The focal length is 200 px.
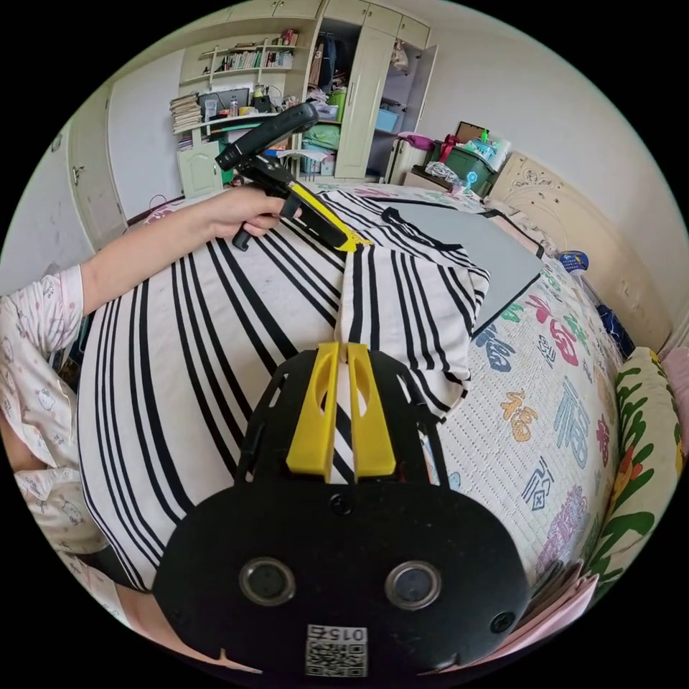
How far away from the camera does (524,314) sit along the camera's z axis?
434mm

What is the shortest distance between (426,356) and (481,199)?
2.467 m

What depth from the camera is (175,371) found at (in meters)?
0.228

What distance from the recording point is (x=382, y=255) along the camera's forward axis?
42.0 centimetres

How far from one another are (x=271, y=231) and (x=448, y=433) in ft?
1.830

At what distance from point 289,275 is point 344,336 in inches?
6.81

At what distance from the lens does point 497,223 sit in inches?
45.10

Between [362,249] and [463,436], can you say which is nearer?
[463,436]

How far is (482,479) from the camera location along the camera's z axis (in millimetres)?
214

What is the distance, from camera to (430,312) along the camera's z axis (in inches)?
13.28

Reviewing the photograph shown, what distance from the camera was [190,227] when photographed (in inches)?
10.76

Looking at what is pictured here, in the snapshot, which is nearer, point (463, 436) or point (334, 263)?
point (463, 436)

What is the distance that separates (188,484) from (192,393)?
0.115 metres

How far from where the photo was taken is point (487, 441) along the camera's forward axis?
0.800 feet

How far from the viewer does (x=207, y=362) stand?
242mm

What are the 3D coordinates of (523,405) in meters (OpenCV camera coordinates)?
(0.333, 0.098, 0.280)

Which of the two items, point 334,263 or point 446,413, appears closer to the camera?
point 446,413

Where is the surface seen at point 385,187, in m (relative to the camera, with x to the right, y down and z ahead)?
(0.264, -1.045, 1.022)

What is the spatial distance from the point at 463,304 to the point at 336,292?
9.81 inches

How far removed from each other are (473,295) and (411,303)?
0.159m

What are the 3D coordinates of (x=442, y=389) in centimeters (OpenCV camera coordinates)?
(14.2, 5.2, 27.1)
